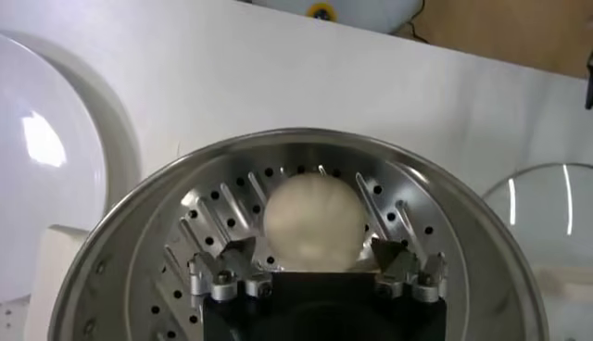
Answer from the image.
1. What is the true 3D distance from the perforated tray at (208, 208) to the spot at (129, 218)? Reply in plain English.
Looks like 2.4 inches.
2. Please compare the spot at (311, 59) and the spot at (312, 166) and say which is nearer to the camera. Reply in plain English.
The spot at (312, 166), it seems.
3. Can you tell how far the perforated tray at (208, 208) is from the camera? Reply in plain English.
The perforated tray at (208, 208) sits about 9.4 inches away.
